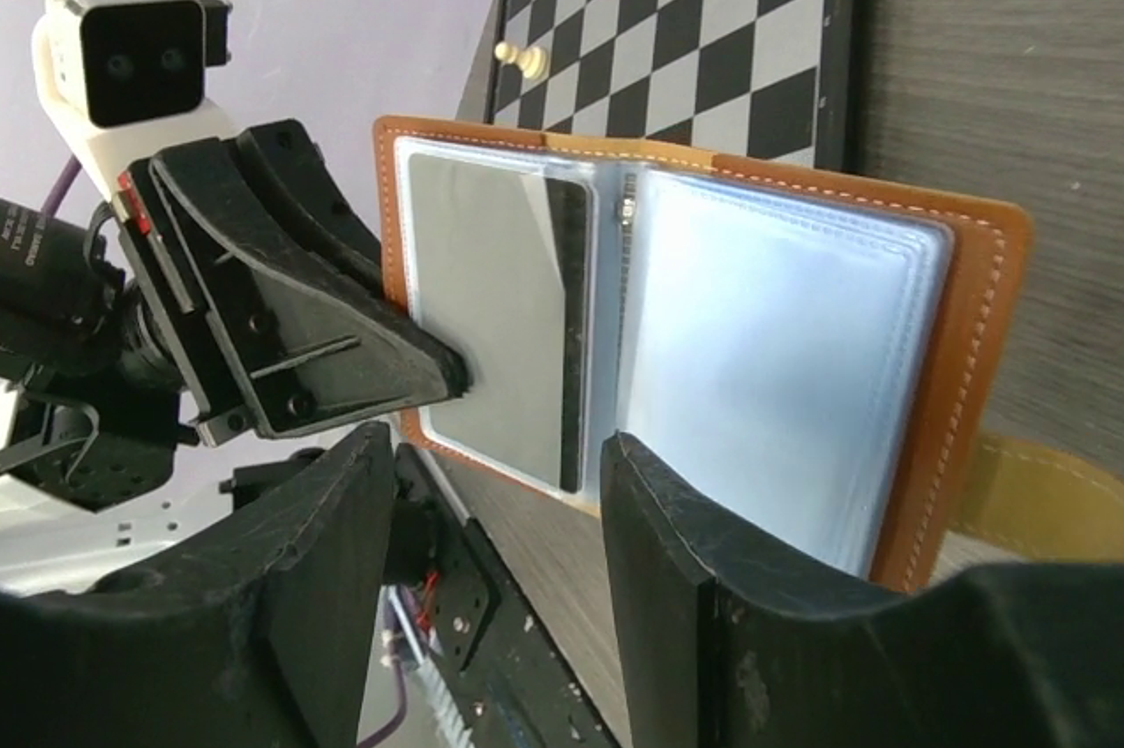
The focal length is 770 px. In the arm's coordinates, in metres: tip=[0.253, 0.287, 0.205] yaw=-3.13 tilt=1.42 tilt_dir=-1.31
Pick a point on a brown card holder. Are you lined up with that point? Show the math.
Brown card holder: at (987, 223)
Where the gripper would land if it went straight down: (1009, 527)
Error right in the image ≈ 0.078 m (as if seen from straight overhead; perspective puts the point's pixel left of the landing spot)
Error up in the image ≈ 0.022 m
Image right, in the arm's axes = (cos(yaw), sin(yaw)) = (cos(-3.13), sin(-3.13)) = (-1.000, -0.012)
Image up, in the arm's axes = (-sin(yaw), cos(yaw)) = (0.012, -1.000)
Move = error right · image right + error up · image up = 0.078 · (-1.000, -0.012) + 0.022 · (0.012, -1.000) = (-0.078, -0.023) m
Target = tip + move = (0.253, 0.287) + (-0.078, -0.023) = (0.175, 0.264) m
Distance to move = √((-0.078)² + (-0.023)²) = 0.081 m
Lined up (within 0.02 m)? 0.081 ≥ 0.02, so no
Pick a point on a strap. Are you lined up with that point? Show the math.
Strap: at (1049, 508)
Where the gripper would land if it went straight down: (1009, 527)
Error right in the image ≈ 0.064 m
Error up in the image ≈ -0.017 m (as if seen from straight overhead; perspective puts the point's pixel above the landing spot)
Image right, in the arm's axes = (cos(yaw), sin(yaw)) = (cos(-3.13), sin(-3.13)) = (-1.000, -0.012)
Image up, in the arm's axes = (-sin(yaw), cos(yaw)) = (0.012, -1.000)
Move = error right · image right + error up · image up = 0.064 · (-1.000, -0.012) + (-0.017) · (0.012, -1.000) = (-0.064, 0.016) m
Target = tip + move = (0.253, 0.287) + (-0.064, 0.016) = (0.189, 0.303) m
Distance to move = √((-0.064)² + 0.016²) = 0.066 m
Lined up (within 0.02 m)? 0.066 ≥ 0.02, so no
